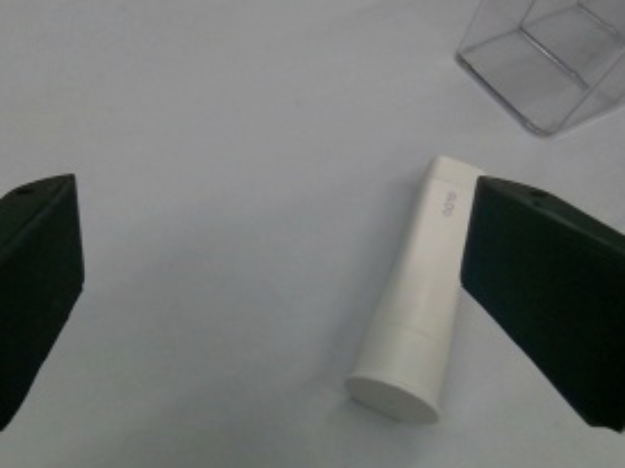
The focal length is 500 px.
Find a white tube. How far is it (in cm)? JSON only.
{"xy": [393, 382], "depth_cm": 13.5}
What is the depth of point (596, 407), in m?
0.07
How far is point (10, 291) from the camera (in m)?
0.07
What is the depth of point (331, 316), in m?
0.17
